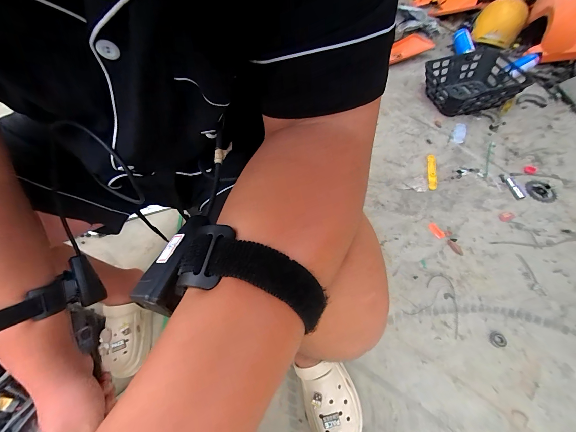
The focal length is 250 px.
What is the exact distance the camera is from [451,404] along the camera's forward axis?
1.860 feet

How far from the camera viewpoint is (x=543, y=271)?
0.709 m

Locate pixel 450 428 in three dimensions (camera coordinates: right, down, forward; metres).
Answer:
(0.356, 0.465, 0.549)

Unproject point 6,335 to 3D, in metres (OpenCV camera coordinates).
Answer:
(-0.298, 0.126, 0.266)

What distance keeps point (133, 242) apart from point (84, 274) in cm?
52.9

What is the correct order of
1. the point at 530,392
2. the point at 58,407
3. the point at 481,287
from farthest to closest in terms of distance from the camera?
the point at 481,287, the point at 530,392, the point at 58,407

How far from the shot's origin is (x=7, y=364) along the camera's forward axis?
271mm

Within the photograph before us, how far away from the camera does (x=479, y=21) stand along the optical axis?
1.087 meters

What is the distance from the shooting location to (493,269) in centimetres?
70.3

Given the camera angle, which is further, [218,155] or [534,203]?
[534,203]

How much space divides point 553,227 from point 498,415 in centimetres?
54.7

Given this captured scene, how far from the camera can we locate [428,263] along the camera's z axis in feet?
2.419

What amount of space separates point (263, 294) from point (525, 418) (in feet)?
2.597

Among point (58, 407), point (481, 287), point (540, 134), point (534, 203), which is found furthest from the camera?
point (540, 134)

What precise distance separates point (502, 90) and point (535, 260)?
0.591 m

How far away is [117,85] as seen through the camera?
0.734 feet

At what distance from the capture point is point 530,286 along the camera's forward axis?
668mm

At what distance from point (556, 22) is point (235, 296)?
146.9 cm

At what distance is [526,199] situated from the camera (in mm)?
792

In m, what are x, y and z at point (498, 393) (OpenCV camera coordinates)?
(0.481, 0.405, 0.573)

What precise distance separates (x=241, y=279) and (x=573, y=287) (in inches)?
38.23

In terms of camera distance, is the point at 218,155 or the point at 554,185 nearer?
the point at 218,155
